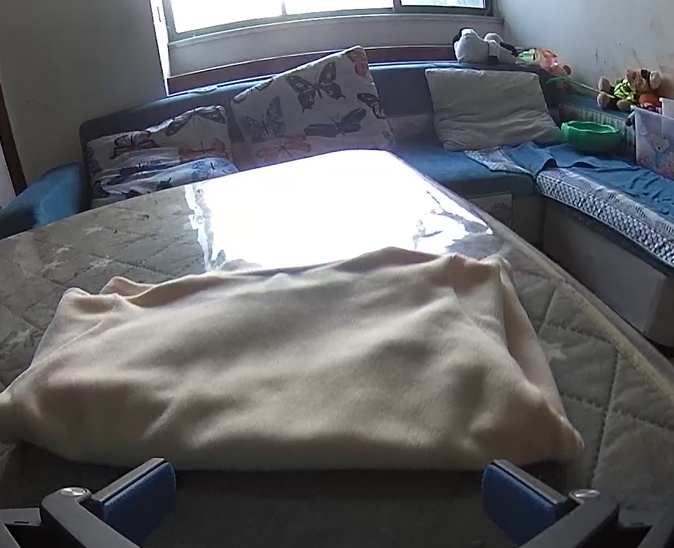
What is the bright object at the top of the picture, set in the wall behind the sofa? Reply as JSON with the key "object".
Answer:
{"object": "window"}
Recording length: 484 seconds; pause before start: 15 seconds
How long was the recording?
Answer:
484 seconds
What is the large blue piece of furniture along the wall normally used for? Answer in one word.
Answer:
Sitting
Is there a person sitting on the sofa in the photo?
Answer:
No, nobody is sitting on the sofa.
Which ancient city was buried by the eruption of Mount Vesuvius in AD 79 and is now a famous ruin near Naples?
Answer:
Pompeii
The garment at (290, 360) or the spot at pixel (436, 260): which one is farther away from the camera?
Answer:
The spot at pixel (436, 260)
